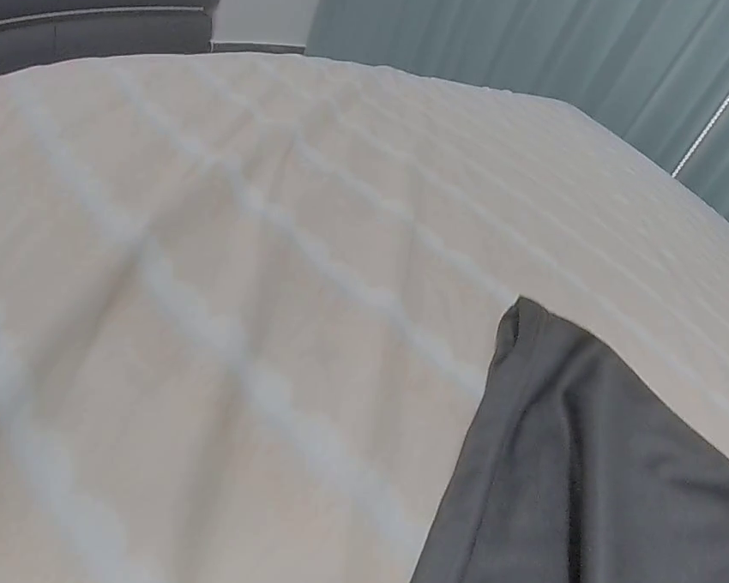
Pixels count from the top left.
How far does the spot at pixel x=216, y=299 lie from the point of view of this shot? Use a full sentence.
The range from the camera to the spot at pixel x=216, y=299 is 19.3 cm.
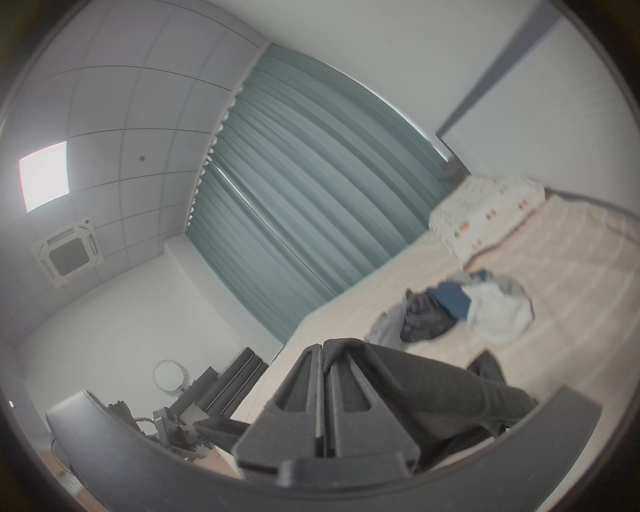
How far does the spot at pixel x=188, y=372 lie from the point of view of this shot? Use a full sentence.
The range from the camera to the spot at pixel x=188, y=372 is 186.0 cm.
